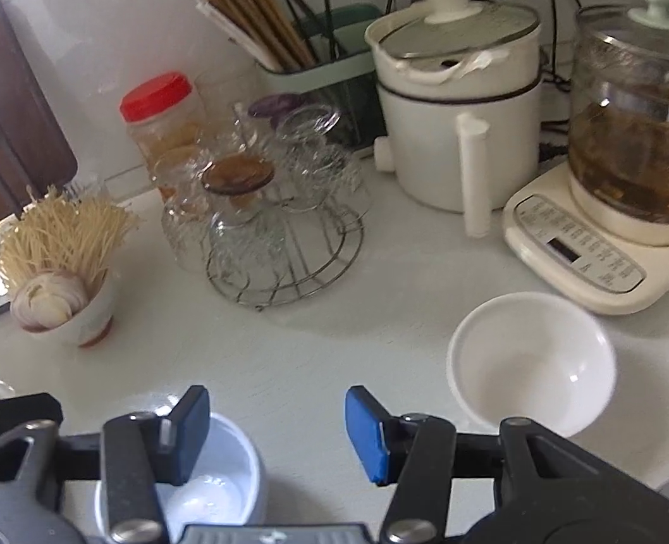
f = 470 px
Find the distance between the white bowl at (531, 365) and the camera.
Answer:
33.8 cm from the camera.
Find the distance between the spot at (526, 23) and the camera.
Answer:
The camera is 35.1 cm from the spot at (526, 23).
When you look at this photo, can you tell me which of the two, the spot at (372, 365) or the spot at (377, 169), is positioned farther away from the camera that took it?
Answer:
It's the spot at (377, 169).
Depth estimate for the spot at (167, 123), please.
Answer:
The spot at (167, 123) sits about 50.1 cm away.
